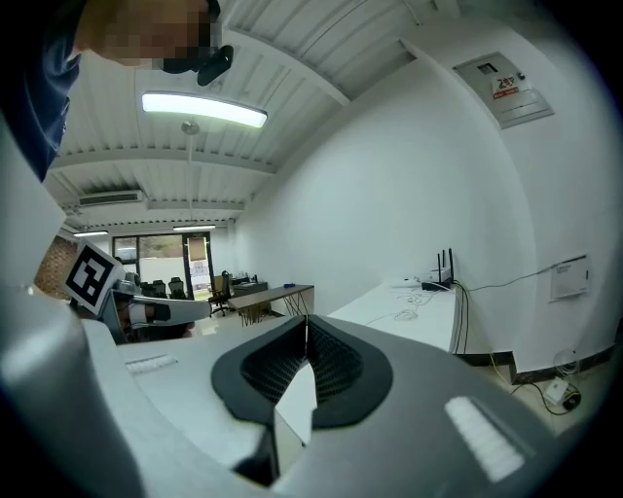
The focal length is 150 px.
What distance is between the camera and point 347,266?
1.389 m

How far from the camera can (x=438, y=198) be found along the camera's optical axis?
78.2cm

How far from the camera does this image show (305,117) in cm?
144.8

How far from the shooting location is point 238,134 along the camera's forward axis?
4.948 feet

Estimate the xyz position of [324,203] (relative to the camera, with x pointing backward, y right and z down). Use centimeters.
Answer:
(-153.8, 13.8, -43.9)

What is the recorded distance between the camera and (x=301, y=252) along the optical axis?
1.875 meters

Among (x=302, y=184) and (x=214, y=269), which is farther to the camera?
(x=214, y=269)

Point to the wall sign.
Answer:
(501,83)

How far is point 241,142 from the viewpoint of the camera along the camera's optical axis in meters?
1.658

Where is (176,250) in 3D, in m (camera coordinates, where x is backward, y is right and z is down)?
(-3.373, -3.861, 0.160)

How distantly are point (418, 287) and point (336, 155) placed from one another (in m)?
1.380

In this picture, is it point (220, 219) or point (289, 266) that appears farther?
point (220, 219)

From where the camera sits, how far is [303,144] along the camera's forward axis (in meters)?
1.745

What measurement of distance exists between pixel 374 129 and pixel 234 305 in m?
2.070

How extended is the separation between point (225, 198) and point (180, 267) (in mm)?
2484

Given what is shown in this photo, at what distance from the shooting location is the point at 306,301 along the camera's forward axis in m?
1.815

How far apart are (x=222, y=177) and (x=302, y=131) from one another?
1.619 metres

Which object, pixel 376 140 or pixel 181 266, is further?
pixel 181 266
